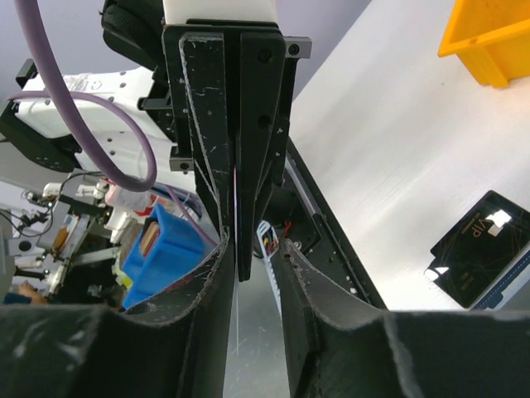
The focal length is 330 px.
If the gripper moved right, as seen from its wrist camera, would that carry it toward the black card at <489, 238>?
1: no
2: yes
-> 2: yes
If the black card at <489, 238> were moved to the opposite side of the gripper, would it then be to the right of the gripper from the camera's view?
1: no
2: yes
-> 1: no
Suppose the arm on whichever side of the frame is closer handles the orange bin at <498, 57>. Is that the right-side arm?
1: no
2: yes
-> 2: yes
